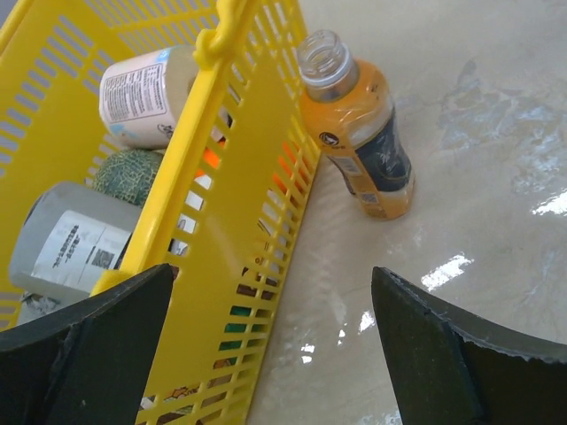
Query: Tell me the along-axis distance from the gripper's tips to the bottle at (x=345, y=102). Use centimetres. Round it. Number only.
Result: 11
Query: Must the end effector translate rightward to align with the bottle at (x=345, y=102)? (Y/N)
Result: Y
